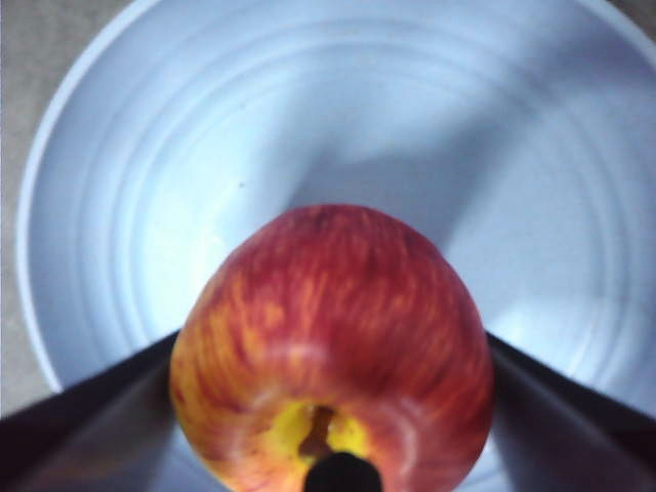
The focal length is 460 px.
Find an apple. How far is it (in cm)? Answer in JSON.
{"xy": [333, 337], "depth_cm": 7.9}
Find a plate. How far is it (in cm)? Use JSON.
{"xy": [493, 123], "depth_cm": 13.2}
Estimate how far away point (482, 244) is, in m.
0.14
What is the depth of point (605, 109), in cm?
11.7
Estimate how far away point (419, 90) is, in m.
0.13
